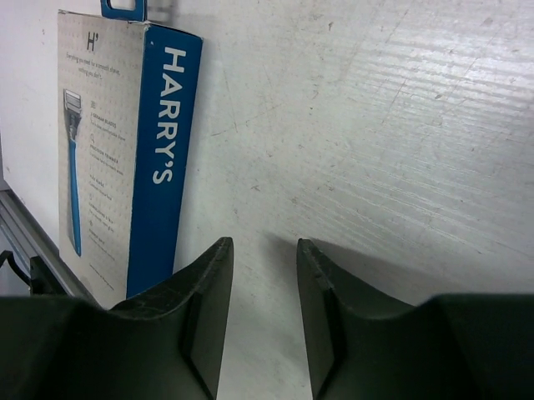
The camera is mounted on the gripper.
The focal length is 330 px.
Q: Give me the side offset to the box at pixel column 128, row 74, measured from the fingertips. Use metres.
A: Roughly 0.066 m left for the box at pixel column 128, row 74.
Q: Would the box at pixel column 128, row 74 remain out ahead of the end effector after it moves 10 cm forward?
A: No.
